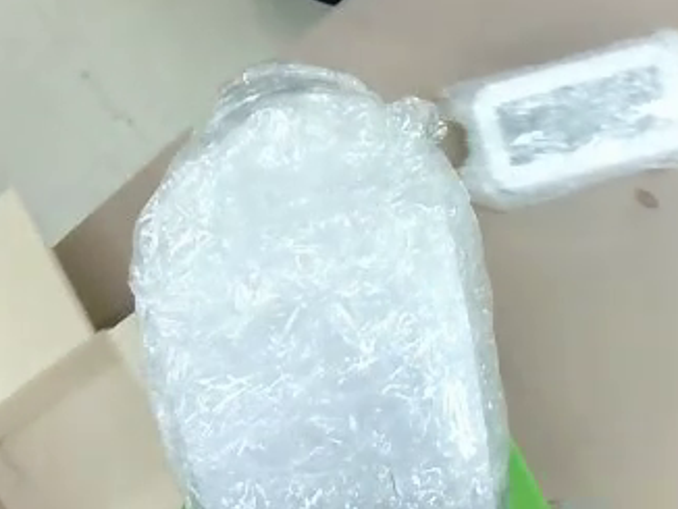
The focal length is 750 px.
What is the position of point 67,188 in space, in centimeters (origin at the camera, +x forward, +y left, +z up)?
(153.4, 57.9, 14.3)

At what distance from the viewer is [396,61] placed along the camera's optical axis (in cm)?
52.1

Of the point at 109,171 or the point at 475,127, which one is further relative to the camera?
the point at 109,171

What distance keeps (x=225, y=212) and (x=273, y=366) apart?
0.074 ft

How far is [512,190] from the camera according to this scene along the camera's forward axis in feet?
1.516

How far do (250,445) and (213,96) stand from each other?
4.664 feet

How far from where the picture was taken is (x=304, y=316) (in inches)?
4.09

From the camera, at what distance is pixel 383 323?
4.09 inches

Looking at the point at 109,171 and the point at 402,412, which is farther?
the point at 109,171

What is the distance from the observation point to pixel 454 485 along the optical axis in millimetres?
108

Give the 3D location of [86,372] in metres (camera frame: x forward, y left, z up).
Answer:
(0.542, 0.190, -0.090)

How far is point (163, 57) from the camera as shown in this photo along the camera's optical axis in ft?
4.865

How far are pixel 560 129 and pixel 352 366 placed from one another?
0.385 metres

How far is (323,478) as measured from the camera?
0.108m

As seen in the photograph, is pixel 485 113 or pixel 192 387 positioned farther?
pixel 485 113

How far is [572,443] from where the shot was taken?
509mm

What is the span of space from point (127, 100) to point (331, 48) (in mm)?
1078

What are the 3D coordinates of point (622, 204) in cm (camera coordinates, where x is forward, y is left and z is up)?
(49.5, -19.6, 3.4)

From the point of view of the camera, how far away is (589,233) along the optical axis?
50.1cm

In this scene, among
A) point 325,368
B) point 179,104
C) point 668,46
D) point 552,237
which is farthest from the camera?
point 179,104

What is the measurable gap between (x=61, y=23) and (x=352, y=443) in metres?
1.635

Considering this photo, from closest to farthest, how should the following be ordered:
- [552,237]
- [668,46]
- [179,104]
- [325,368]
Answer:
[325,368] → [668,46] → [552,237] → [179,104]
